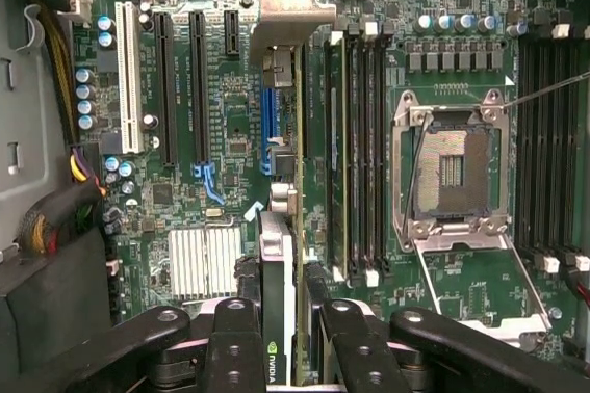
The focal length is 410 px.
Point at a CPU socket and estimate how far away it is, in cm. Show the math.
Pixel: (452, 147)
Opposite edges: (449, 105), (451, 248)
Size in the image = √((451 − 449)² + (248 − 105)²) = 143 px
Actual size ≈ 8.9 cm
Distance from the camera = focal length × actual size ÷ size in the image = 410 × 8.9 ÷ 143 = 25.5 cm
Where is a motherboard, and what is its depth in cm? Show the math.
Pixel: (378, 133)
Opposite edges: (99, 152), (582, 140)
Size in the image = √((582 − 99)² + (152 − 140)²) = 483 px
Actual size ≈ 30.6 cm
Distance from the camera = focal length × actual size ÷ size in the image = 410 × 30.6 ÷ 483 = 26.0 cm
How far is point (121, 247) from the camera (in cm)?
25.4
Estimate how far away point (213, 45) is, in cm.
24.7
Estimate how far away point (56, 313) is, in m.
0.170
